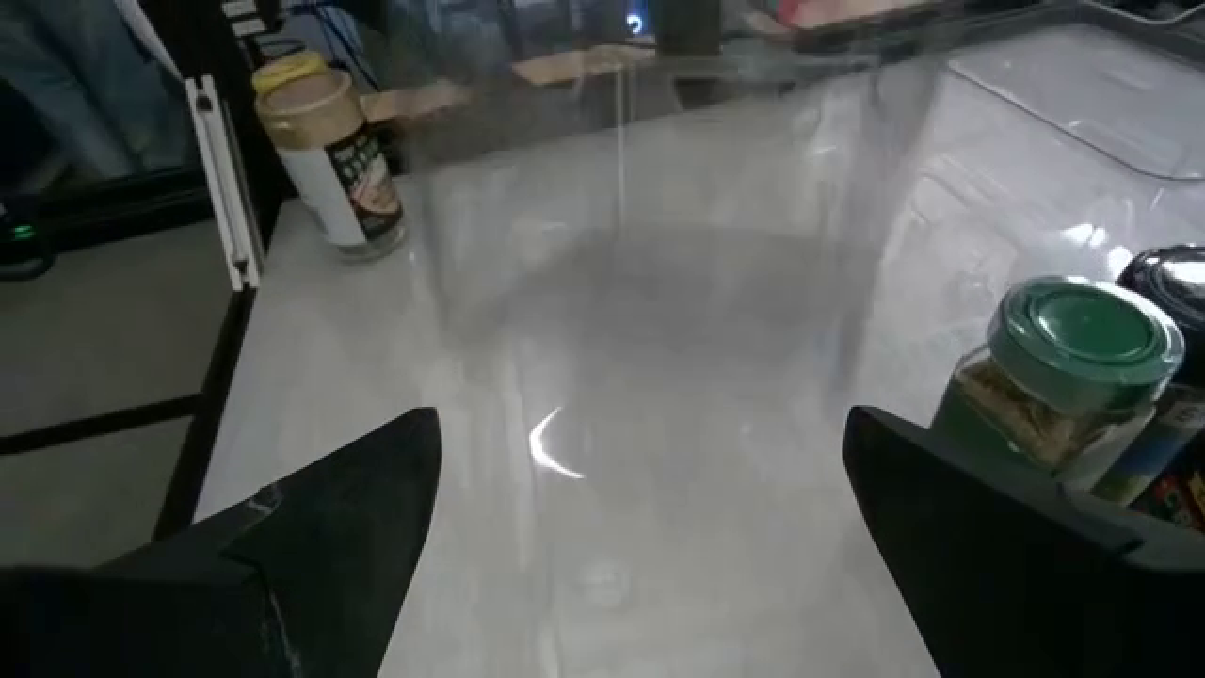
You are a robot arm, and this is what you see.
Along the camera's left-right direction, which way would the tan-lidded jar seen at 311,115 have to move to get farther from the green lid: left or right? left
Sorting items by how far they are from the camera, closest first, does the tan-lidded jar seen at 311,115 come after the green lid? yes
If a strip of tape covers one side edge of the picture far enough to hide the tan-lidded jar seen at 311,115 but not the green lid, which edge is it on: right or left? left
If I add a logo on one half, which half keeps it off the green-lidded jar seen at 1051,392, left or right? left
